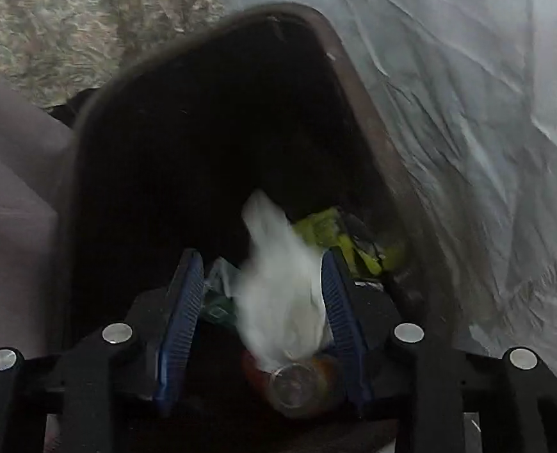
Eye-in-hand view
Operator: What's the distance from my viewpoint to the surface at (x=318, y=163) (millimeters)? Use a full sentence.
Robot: The surface at (x=318, y=163) has a depth from the camera of 401 millimeters.
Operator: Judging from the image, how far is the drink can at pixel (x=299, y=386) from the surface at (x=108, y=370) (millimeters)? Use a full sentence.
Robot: A string stretched from the drink can at pixel (x=299, y=386) to the surface at (x=108, y=370) would measure 242 millimeters.
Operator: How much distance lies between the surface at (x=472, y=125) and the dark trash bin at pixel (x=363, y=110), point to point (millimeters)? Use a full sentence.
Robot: The vector from the surface at (x=472, y=125) to the dark trash bin at pixel (x=363, y=110) has a length of 82 millimeters.
